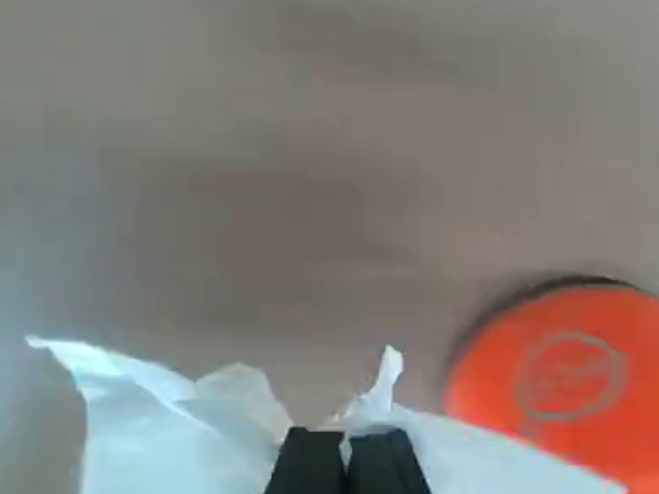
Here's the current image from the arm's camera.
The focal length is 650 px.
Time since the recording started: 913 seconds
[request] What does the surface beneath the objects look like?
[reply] It is a blurry, brownish-grey surface with darker and lighter patches.
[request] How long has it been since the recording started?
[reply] It has been 913 seconds since the recording started.
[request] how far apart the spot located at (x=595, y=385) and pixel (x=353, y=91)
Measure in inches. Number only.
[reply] 8.4
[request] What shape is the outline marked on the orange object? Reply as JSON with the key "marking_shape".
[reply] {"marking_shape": "circle"}
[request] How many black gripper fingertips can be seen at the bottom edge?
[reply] There are two black gripper fingertips.
